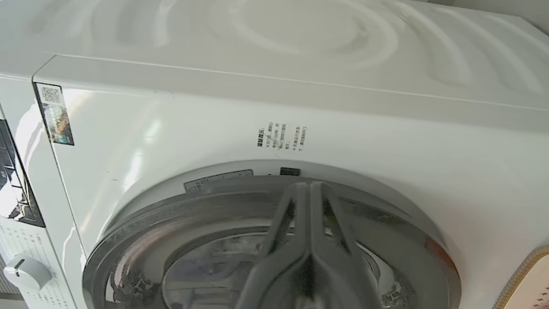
<question>Checking: how far is the spot at pixel (220, 245) from my camera right now?</question>
<answer>approximately 49.3cm</answer>
<question>Which is farther out, the spot at pixel (532, 113) or the machine near (346, 45)?</question>
<answer>the machine near (346, 45)</answer>
<question>From this vantage point, how far off is the spot at pixel (411, 30)?</question>
<answer>approximately 55.2cm</answer>
